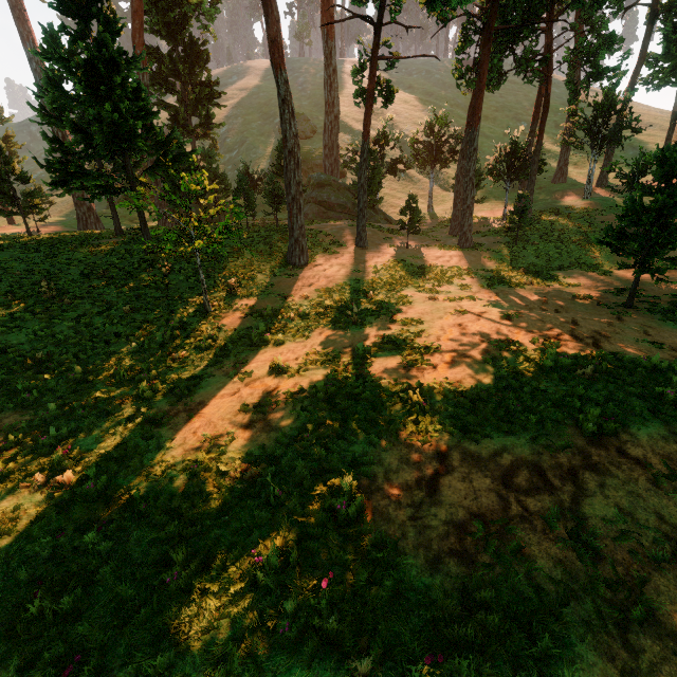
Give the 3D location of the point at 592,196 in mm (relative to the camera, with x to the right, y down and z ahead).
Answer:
(24872, -13910, 33094)

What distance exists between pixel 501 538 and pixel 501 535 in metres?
0.05

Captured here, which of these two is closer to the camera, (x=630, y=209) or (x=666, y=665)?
(x=666, y=665)

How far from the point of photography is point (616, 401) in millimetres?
7227

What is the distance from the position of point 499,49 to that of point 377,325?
2692 cm

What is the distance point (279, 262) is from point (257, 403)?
12.0 meters

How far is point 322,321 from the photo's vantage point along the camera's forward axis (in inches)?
539

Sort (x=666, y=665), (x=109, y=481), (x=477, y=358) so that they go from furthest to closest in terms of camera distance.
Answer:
1. (x=477, y=358)
2. (x=109, y=481)
3. (x=666, y=665)

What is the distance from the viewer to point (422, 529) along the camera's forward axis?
5.09 metres

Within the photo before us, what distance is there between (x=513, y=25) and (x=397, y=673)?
2977 cm

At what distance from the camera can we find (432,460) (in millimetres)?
6293

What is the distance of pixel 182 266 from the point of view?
17250 millimetres

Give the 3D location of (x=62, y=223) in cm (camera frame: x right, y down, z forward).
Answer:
(-2852, -1188, 3503)

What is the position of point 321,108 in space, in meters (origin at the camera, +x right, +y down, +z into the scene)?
(-3.03, -39.93, 58.75)

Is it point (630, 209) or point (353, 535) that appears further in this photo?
point (630, 209)

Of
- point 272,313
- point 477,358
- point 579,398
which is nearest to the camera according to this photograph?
point 579,398

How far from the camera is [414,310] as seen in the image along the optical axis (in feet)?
46.3

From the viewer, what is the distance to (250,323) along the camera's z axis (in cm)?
1360

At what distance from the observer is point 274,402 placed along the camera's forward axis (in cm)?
842

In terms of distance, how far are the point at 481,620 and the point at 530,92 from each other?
8709 cm

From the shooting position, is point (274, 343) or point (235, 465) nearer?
point (235, 465)

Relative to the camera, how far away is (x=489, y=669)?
12.1 ft

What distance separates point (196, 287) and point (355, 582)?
14.7 meters
